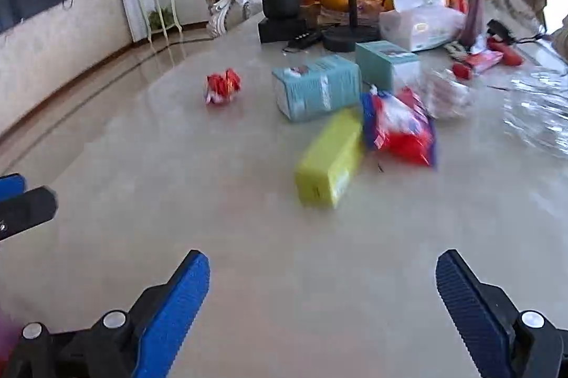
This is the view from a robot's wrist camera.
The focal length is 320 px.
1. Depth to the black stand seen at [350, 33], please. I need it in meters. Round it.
approximately 0.55 m
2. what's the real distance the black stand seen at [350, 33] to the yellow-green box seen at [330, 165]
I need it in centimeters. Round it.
approximately 40 cm
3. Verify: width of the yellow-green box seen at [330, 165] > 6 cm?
no
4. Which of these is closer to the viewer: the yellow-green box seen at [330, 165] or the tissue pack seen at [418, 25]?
the yellow-green box
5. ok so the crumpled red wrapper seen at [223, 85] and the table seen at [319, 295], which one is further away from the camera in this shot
the crumpled red wrapper
